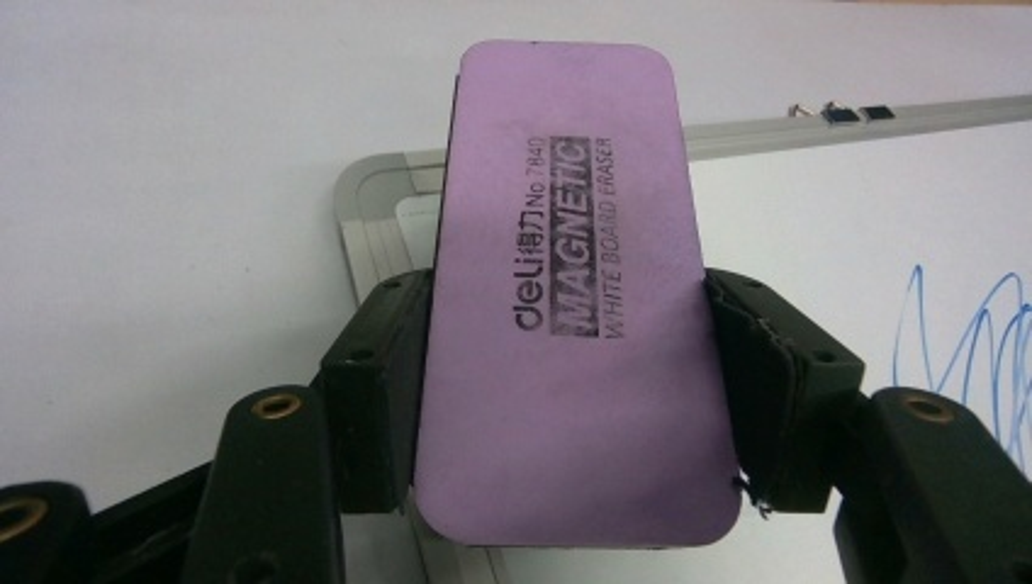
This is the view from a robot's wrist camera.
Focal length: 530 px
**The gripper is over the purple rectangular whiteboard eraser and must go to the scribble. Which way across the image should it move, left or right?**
right

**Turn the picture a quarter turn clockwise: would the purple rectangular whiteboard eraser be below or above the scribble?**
above

